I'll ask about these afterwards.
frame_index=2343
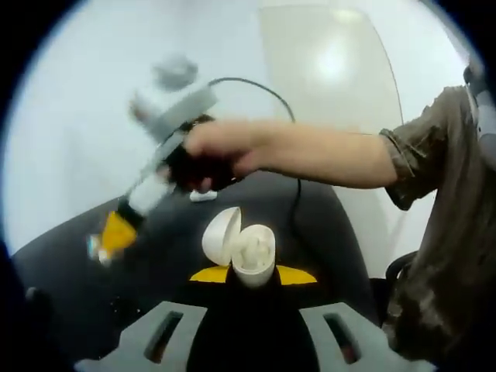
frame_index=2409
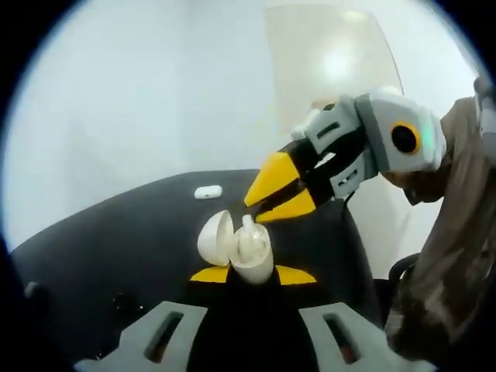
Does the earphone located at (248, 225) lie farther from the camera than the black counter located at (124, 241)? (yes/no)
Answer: No
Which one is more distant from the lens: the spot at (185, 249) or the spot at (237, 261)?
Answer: spot at (185, 249)
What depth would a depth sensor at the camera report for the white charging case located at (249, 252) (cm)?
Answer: 9.8
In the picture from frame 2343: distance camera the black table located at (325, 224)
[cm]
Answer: 19.4
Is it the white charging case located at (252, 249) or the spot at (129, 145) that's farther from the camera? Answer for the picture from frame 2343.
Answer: spot at (129, 145)
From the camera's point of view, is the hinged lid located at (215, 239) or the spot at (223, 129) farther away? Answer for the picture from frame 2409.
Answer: spot at (223, 129)
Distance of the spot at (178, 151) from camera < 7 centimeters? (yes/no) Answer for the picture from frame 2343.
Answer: No
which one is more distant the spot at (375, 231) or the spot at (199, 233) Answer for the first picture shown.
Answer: spot at (375, 231)
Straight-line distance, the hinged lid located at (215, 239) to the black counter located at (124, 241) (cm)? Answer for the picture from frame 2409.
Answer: 17.9
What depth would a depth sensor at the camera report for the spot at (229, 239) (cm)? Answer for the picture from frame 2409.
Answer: 10.5
